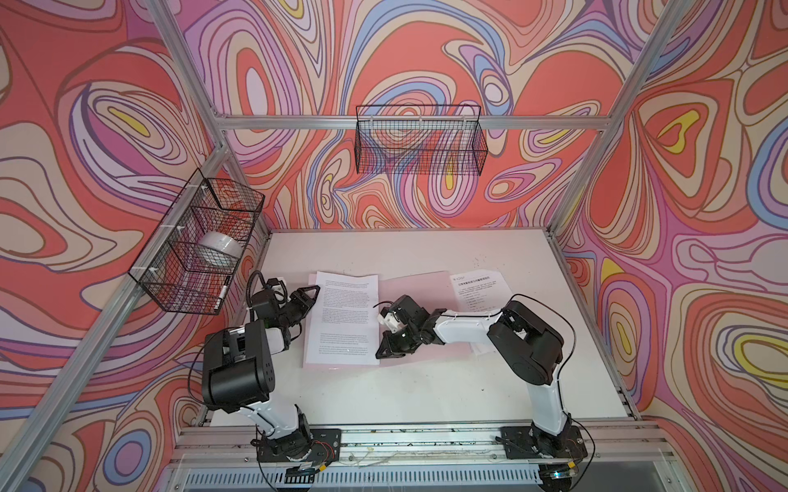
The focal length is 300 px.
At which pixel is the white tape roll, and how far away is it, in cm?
(214, 246), 72.0 cm
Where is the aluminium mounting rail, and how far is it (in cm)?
(639, 443), 76.7 cm
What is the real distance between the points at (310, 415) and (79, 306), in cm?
57.7
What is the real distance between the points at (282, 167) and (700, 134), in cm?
114.5
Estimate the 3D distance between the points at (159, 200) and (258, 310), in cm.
34.9
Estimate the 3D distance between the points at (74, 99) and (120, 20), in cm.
23.5
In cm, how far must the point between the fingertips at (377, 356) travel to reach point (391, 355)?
10.3
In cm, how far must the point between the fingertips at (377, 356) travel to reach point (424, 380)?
15.2
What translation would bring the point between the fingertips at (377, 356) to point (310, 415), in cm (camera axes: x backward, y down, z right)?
3.7, 15.8, -18.9
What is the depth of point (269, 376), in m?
0.496
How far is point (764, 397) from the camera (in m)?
0.549
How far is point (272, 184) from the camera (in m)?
1.105
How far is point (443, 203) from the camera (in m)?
1.200
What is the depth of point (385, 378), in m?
0.864
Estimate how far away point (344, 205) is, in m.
1.187
